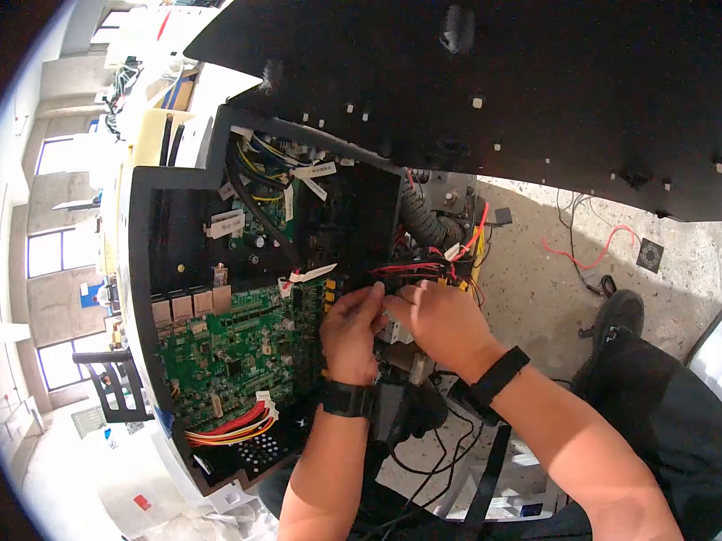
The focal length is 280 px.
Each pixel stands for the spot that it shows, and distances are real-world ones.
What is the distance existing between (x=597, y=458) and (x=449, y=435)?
2.007 ft

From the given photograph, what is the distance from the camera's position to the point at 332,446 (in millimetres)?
247

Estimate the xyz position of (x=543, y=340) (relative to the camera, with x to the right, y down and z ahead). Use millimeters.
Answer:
(392, 150, 497)

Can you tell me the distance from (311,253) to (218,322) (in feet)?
0.477

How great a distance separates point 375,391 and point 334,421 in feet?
0.179

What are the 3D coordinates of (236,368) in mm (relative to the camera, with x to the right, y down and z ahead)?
(-115, 86, 224)

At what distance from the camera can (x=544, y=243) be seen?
1.592 ft

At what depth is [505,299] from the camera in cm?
54.9

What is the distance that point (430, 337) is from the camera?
25.2cm

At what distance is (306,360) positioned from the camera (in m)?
0.352

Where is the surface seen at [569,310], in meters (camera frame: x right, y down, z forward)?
(0.429, 0.078, 0.457)

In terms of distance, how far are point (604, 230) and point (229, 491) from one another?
4.365 ft

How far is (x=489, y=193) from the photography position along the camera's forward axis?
1.783 feet

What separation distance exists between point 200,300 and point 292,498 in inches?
9.45

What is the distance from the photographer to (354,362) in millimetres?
285

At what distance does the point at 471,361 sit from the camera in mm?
250

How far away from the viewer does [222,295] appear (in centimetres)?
18.7

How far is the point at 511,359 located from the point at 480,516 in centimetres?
30.5
